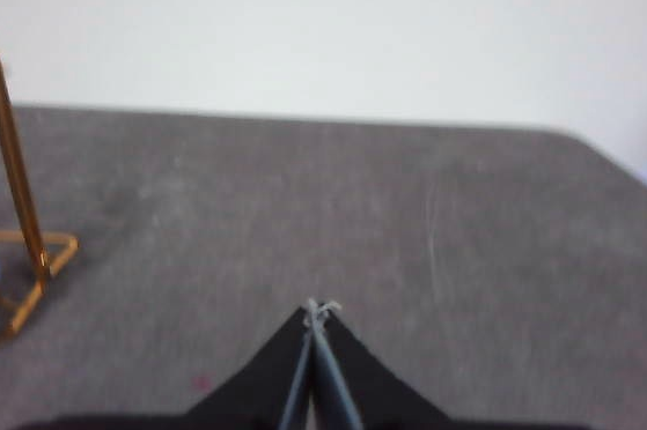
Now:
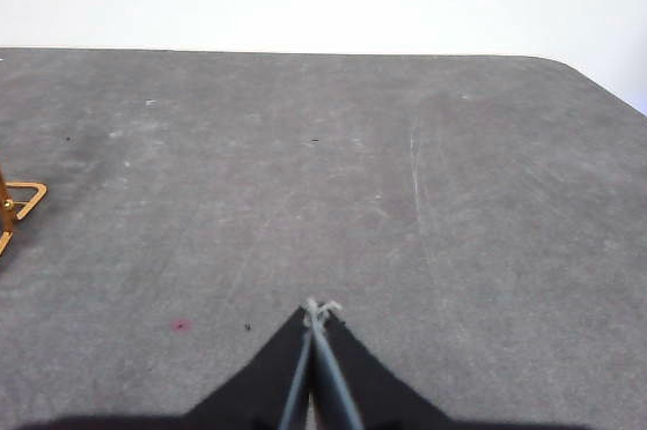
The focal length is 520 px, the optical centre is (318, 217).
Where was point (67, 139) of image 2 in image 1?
[99, 196]
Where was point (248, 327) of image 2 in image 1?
hidden
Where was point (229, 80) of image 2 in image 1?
[254, 143]
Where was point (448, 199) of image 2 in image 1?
[463, 266]
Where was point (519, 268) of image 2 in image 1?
[533, 339]
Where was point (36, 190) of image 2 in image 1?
[68, 244]
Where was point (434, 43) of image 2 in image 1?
[450, 113]
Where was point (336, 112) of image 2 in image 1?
[354, 177]
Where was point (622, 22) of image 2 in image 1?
[632, 98]
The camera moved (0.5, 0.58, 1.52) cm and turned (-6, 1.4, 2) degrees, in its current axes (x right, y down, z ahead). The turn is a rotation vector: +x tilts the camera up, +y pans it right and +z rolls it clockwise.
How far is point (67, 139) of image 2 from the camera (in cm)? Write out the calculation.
Match in image 1: (99, 196)
Lens distortion: small
With the camera's turn undone = (99, 196) rotated by (6, -1.4, -2) degrees = (80, 149)
Disparity in x = 80 - 67 = 13 px
Pixels from centre = 80 - 318 = -238 px
Depth = (focal length * move right - pixels from centre * move ahead) / disparity = (520 * 0.5 - (-238) * 1.52) / 13 = (260 - (-361.76)) / 13 = 621.76 / 13 = 47.8 cm
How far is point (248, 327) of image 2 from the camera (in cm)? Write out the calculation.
Match in image 1: hidden, so can't triangulate
Depth by eye ≈ 28.8 cm
